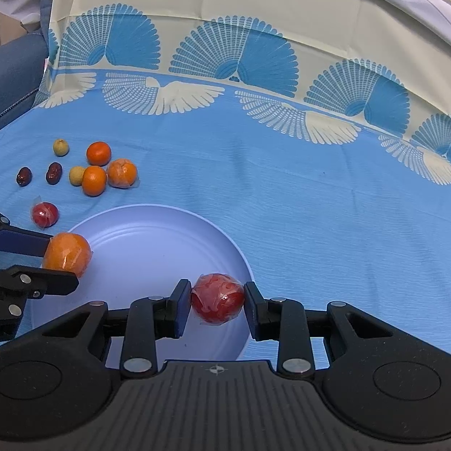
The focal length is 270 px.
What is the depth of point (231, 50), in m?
0.48
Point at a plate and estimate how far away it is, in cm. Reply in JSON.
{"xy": [144, 248], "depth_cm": 26.7}
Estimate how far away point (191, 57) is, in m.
0.50
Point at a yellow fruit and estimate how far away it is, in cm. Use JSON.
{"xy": [76, 173], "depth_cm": 31.8}
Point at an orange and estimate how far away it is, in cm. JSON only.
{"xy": [94, 176], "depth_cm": 30.7}
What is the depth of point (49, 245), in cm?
16.8
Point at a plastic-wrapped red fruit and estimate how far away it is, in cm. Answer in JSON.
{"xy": [217, 298], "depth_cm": 13.6}
